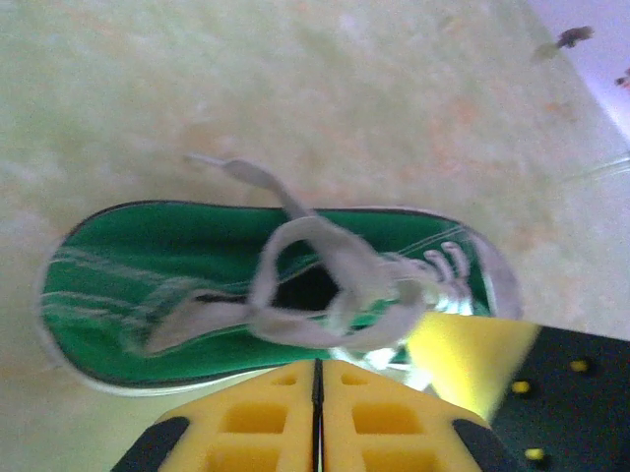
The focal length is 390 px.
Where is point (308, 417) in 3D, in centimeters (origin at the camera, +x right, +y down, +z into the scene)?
(-0.1, 3.1, 6.5)

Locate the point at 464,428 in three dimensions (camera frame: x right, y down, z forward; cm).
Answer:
(2.4, 3.1, 6.1)

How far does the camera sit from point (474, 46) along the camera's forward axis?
1.255 ft

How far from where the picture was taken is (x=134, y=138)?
0.16m

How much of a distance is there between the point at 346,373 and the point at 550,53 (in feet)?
2.03

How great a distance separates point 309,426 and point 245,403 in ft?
0.05

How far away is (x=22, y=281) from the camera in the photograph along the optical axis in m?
0.12

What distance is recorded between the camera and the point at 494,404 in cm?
10.8

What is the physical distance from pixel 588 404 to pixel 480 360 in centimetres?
2.8

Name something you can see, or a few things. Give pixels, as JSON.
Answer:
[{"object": "green shoe", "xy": [148, 295]}]

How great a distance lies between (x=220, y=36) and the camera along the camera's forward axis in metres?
0.20

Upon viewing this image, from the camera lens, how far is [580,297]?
0.40m

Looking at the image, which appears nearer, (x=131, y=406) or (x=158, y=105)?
(x=131, y=406)

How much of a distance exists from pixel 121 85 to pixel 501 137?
0.34 metres

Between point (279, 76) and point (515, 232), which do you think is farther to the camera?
point (515, 232)

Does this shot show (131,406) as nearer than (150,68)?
Yes

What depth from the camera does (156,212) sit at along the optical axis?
122 millimetres

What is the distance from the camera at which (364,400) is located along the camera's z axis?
0.07 metres
